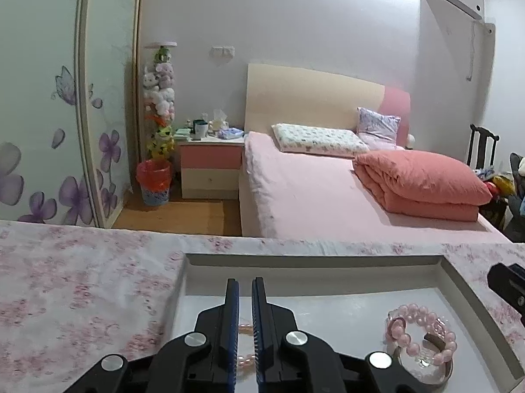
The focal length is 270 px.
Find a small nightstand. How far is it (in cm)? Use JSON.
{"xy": [210, 163], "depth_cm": 188.8}
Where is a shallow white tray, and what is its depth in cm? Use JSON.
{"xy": [341, 300], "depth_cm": 26.3}
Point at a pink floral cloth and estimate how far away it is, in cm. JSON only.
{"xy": [28, 308], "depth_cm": 20.6}
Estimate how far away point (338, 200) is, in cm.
119.1
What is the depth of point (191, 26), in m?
1.659
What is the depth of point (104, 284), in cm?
25.8
